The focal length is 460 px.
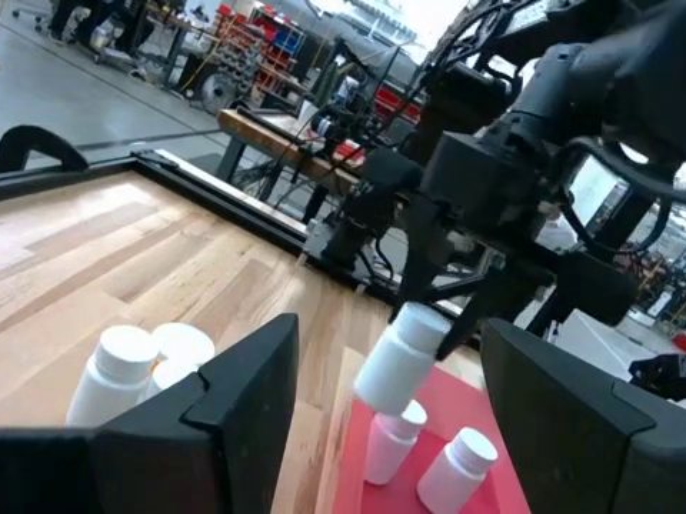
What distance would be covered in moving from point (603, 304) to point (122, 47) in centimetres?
549.0

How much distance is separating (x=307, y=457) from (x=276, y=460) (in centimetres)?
32.4

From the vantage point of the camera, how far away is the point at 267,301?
59.1 cm

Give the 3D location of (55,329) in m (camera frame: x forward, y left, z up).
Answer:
(0.376, 0.232, -0.058)

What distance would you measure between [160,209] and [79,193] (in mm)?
110

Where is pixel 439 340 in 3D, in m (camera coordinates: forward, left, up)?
(0.296, -0.062, -0.054)

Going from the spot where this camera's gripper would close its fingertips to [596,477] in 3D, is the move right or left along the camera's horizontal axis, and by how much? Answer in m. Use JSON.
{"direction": "right", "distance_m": 0.023}

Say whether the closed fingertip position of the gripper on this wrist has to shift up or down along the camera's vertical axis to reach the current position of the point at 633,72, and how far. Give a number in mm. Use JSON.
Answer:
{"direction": "up", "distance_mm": 99}

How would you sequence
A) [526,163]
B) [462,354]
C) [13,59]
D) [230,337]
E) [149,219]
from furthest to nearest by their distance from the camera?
[13,59] → [462,354] → [149,219] → [230,337] → [526,163]

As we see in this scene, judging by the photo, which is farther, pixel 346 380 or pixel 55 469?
pixel 346 380

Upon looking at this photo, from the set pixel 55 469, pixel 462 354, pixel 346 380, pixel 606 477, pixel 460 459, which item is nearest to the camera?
pixel 55 469

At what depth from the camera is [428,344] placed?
0.29m

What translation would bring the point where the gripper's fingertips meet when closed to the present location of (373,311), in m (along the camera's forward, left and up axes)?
(0.619, -0.036, -0.067)

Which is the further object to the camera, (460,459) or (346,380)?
(346,380)

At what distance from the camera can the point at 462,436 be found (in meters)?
0.39

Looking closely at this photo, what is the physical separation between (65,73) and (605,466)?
5238 millimetres

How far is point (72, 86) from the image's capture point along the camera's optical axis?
13.379ft

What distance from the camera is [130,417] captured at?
62 mm

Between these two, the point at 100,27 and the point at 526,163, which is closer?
the point at 526,163

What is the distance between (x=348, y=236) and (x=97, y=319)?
0.43 meters

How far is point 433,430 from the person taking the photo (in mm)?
498

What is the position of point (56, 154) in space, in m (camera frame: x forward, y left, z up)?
(0.593, 0.363, 0.130)

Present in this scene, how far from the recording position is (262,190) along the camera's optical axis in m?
2.23

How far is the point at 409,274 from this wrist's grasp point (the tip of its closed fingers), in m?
0.21

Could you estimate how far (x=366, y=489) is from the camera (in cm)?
38.2

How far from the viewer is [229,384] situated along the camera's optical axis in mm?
71

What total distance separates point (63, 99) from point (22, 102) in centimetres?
49.4
